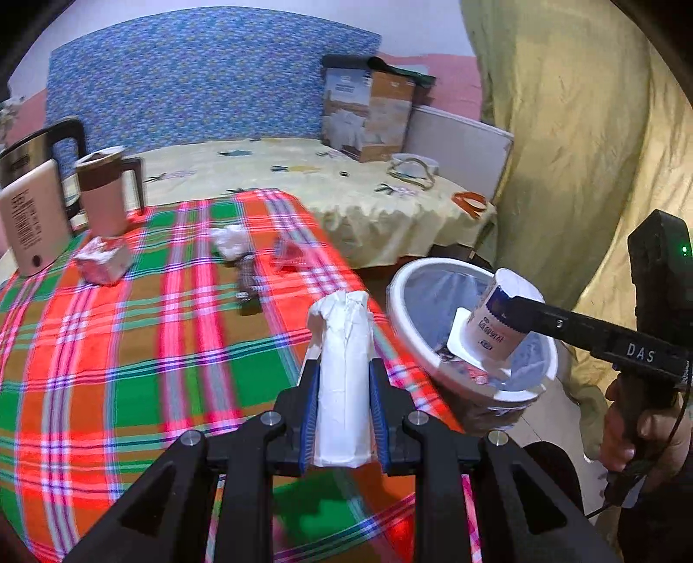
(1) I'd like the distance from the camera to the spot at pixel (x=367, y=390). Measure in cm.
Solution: about 10.5 cm
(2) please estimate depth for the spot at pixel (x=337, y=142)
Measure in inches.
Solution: about 50.9 in
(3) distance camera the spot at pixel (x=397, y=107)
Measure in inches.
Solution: about 42.6 in
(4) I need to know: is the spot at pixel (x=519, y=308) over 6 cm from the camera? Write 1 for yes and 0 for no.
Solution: 1
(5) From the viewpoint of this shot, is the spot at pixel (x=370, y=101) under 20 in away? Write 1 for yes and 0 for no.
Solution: 0
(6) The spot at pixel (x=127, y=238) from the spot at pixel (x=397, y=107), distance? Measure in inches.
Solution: about 52.4 in
